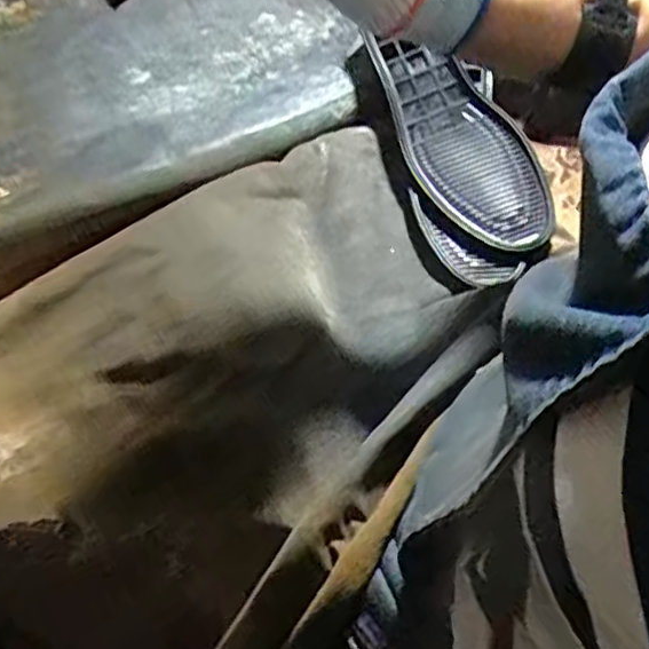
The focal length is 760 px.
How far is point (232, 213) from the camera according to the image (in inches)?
24.49

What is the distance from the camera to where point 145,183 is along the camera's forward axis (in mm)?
657

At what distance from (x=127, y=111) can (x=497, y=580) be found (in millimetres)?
540

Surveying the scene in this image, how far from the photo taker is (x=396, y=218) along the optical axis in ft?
2.176

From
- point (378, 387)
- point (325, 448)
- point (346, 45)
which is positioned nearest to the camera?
point (325, 448)

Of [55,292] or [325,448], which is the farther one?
[55,292]

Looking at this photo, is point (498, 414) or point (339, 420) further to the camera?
point (339, 420)

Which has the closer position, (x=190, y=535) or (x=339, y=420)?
(x=339, y=420)

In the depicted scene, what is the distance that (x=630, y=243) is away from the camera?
0.244 m

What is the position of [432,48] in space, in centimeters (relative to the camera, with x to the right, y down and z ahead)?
(9.6, -24.5, 66.2)

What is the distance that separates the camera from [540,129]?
464 millimetres

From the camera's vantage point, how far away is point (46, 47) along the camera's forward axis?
0.781 meters

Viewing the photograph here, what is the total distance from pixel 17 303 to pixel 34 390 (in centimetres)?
7.6

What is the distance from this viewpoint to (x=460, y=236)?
63.7 cm

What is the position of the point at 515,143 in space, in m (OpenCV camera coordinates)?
(0.166, -0.157, 0.644)

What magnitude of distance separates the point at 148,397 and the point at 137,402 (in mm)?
12

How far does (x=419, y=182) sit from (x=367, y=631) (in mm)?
379

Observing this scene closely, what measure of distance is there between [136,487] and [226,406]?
82mm

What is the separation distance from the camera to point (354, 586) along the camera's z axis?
1.436 feet

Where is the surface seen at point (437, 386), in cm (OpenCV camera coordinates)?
(7.3, 4.0, 48.7)

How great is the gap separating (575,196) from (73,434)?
583 millimetres

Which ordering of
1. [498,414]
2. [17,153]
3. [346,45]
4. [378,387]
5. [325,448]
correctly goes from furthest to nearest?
1. [346,45]
2. [17,153]
3. [378,387]
4. [325,448]
5. [498,414]

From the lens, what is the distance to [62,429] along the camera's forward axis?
615 mm
